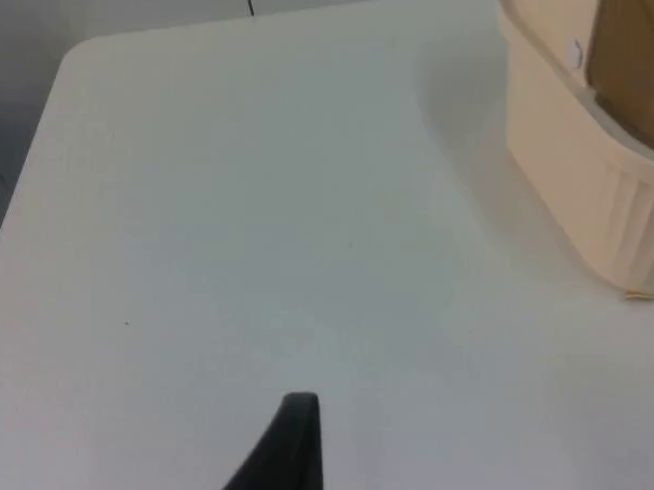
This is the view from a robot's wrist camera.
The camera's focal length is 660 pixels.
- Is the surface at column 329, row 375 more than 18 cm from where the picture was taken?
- yes
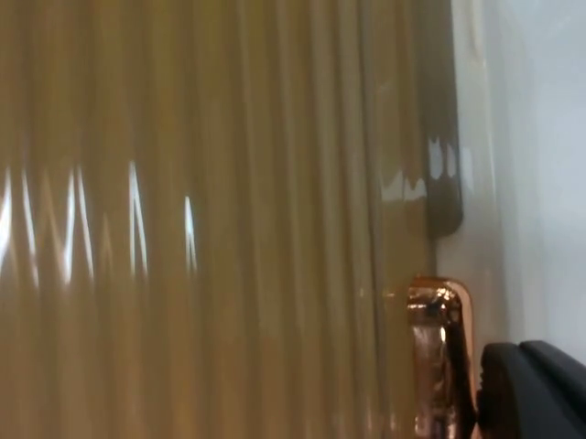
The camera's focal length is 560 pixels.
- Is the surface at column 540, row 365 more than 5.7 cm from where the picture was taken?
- yes
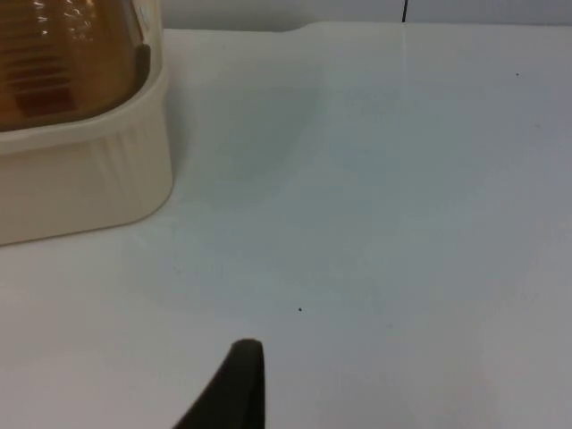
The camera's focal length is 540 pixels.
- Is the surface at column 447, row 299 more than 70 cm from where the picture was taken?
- no
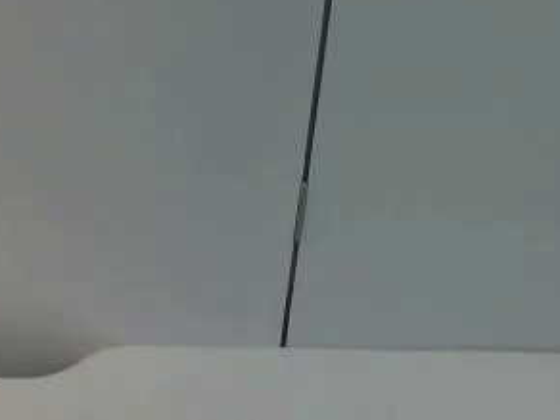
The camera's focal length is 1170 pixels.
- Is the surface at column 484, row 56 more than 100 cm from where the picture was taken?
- no
